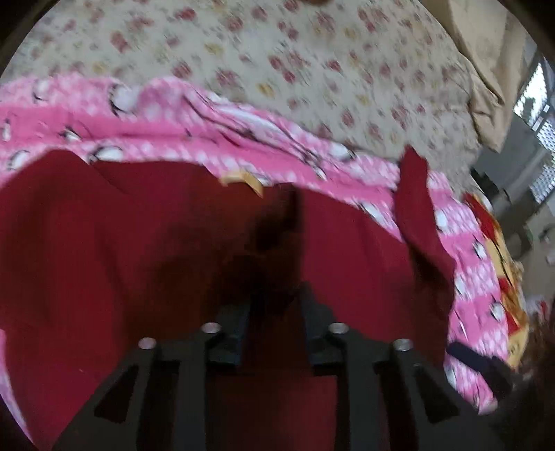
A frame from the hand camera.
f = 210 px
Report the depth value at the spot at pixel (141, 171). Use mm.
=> 164 mm
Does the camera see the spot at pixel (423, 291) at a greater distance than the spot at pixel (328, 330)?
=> yes
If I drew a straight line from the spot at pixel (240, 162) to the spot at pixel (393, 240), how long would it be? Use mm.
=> 218 mm
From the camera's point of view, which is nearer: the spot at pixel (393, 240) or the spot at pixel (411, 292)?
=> the spot at pixel (411, 292)
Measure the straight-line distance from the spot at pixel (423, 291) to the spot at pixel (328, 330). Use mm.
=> 203 mm
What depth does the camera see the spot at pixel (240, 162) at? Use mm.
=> 247 mm
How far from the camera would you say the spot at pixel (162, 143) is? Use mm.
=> 214 mm
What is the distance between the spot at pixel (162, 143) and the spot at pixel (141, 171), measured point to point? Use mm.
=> 71 mm
